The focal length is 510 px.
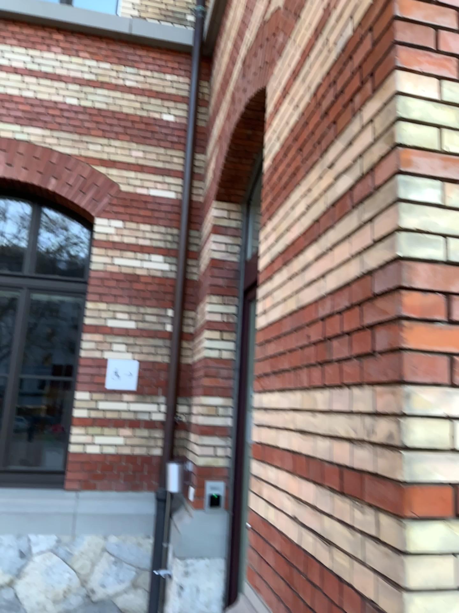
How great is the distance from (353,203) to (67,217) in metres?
3.83

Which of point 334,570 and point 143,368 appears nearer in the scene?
point 334,570

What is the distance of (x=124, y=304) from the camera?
14.9 feet

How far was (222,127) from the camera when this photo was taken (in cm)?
376

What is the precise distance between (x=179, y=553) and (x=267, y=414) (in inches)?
96.2

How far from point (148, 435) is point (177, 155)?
261 centimetres

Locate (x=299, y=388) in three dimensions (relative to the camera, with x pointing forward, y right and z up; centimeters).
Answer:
(173, 24, -30)

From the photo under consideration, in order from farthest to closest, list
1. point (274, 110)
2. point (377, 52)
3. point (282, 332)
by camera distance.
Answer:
point (274, 110)
point (282, 332)
point (377, 52)

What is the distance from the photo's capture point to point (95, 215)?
4629 millimetres

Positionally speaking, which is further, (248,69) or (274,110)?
(248,69)

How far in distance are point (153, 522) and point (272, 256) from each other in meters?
2.77

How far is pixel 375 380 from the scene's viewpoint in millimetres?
1241

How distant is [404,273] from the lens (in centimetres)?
119

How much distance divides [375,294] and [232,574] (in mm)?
2896

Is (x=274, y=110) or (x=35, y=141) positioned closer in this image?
(x=274, y=110)

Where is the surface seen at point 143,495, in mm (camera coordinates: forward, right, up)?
(4191, -698, -1603)

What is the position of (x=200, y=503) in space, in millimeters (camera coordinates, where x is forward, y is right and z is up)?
(3654, -198, -1449)

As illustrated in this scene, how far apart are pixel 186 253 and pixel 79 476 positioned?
209 cm

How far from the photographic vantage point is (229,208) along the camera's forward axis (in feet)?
13.5

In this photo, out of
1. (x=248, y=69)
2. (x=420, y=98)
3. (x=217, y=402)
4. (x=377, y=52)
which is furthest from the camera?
(x=217, y=402)

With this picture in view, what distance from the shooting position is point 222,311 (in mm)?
3916

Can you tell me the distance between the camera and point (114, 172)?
4.74m

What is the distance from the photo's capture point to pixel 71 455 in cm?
421
